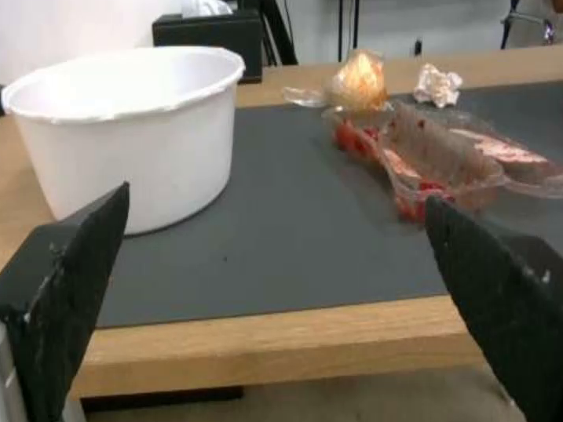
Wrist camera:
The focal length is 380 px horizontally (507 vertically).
Operator: How long does the white tissue at <438, 87> measure from end to end? Use meters.
Robot: 0.060
Operator: camera to the white tissue at <438, 87> distance pls
Use meters.
Robot: 0.552
